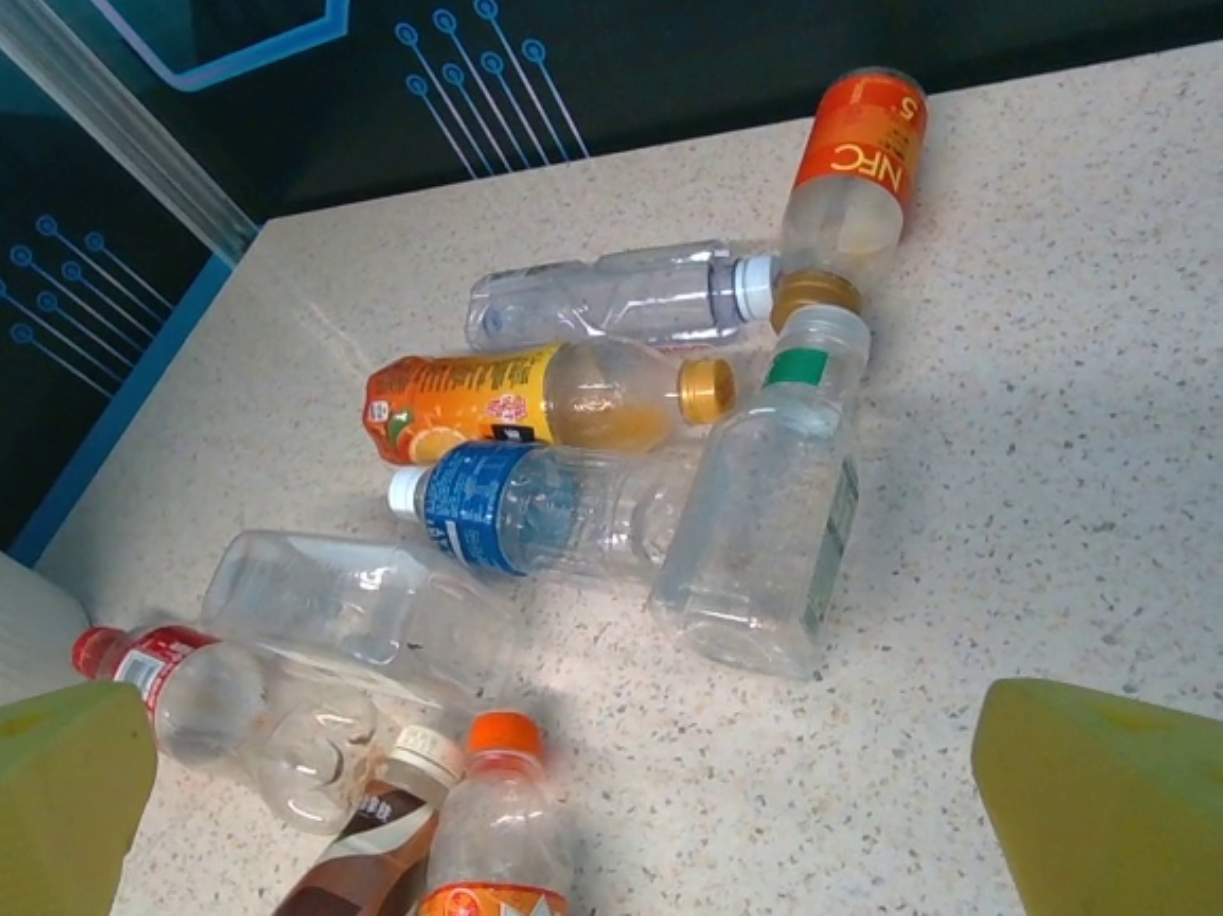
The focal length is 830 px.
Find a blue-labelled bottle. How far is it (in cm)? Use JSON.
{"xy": [509, 507], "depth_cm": 37.3}
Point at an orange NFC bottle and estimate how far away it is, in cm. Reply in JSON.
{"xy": [857, 168], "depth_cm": 40.2}
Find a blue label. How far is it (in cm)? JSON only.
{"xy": [463, 492], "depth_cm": 38.6}
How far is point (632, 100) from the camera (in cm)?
58.5
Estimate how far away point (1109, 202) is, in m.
0.389
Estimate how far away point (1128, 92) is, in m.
0.422
